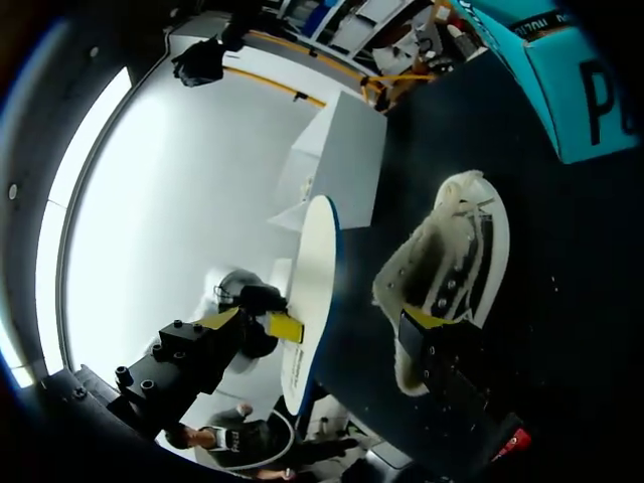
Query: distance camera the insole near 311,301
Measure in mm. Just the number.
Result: 191
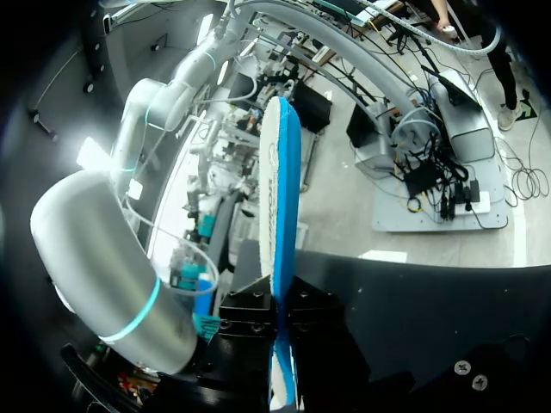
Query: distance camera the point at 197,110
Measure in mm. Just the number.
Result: 4591
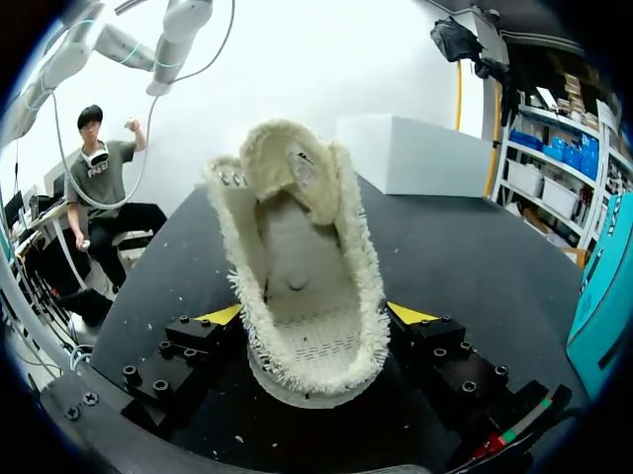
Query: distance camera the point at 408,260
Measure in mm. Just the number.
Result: 190
